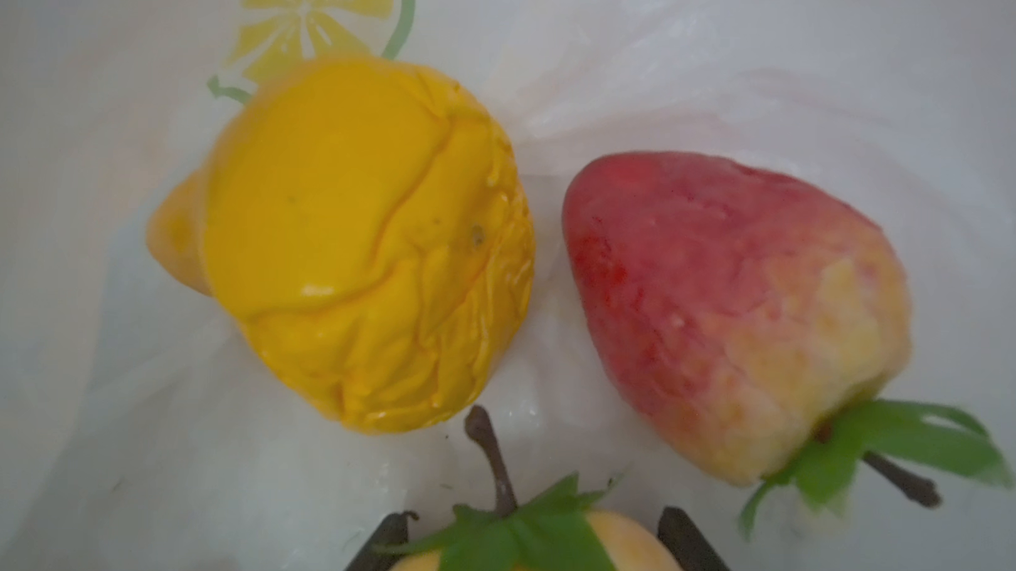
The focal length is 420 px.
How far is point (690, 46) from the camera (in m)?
0.14
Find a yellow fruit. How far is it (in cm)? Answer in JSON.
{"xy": [347, 224], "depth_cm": 6.4}
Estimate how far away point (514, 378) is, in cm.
11.5
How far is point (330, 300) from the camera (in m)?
0.06
